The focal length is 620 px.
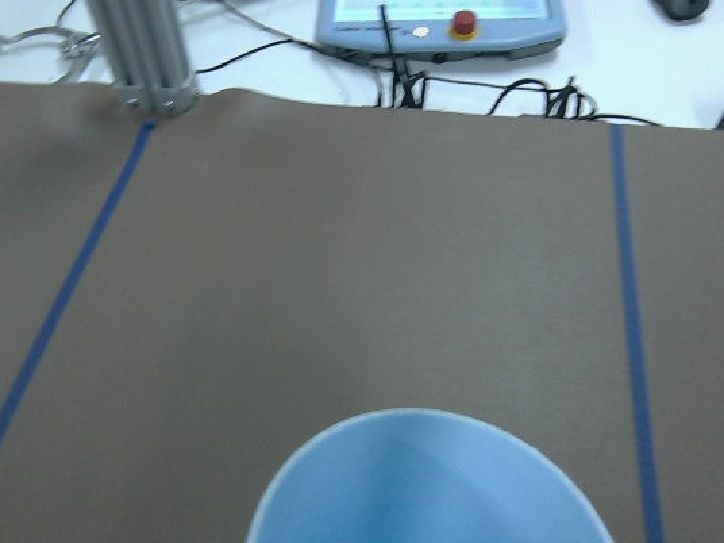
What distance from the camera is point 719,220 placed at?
1.528 ft

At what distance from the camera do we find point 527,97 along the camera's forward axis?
69.6 centimetres

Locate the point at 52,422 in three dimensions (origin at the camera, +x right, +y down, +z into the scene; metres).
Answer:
(-0.195, 0.095, 0.389)

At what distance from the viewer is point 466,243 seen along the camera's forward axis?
46.1cm

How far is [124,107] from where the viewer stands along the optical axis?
0.562 metres

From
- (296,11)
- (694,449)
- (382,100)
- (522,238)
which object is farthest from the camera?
(296,11)

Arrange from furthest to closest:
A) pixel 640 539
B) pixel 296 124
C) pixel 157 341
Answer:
pixel 296 124
pixel 157 341
pixel 640 539

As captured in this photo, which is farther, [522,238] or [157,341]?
[522,238]

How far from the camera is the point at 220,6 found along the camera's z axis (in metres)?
0.827

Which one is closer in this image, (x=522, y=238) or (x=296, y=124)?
(x=522, y=238)

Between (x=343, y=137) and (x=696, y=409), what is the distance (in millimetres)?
332

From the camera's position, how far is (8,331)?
43.0 centimetres

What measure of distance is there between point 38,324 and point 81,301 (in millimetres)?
32

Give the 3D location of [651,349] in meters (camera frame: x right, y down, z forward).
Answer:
(0.189, 0.051, 0.406)

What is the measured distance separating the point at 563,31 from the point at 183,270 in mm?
525

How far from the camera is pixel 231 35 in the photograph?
79.2 centimetres

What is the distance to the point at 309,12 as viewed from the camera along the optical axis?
80.5cm

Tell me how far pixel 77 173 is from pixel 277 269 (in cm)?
20.1

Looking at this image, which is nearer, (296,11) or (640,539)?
(640,539)

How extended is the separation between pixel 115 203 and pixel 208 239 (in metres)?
0.089

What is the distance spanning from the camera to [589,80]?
0.714 m

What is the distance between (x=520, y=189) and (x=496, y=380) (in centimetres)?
16.7

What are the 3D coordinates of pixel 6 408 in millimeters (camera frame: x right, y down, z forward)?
(-229, 88, 396)
